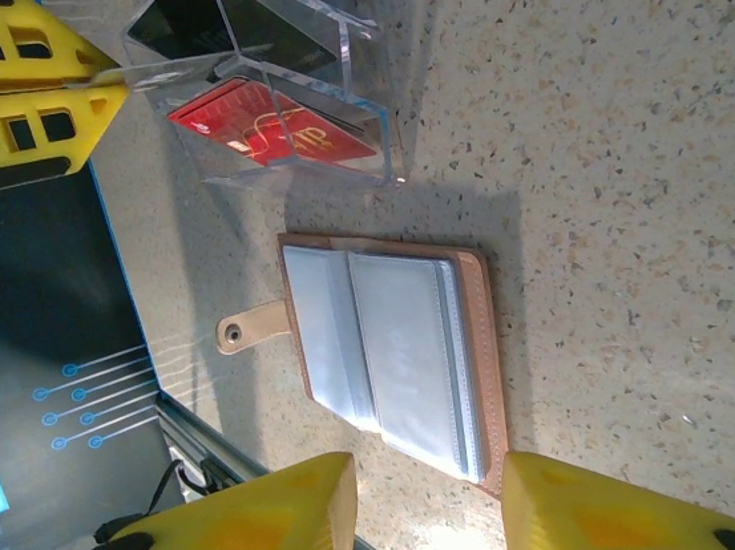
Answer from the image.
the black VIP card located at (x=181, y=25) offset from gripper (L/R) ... Left: 3.7 inches.
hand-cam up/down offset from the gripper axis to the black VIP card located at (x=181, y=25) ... Up: 2.9 inches.
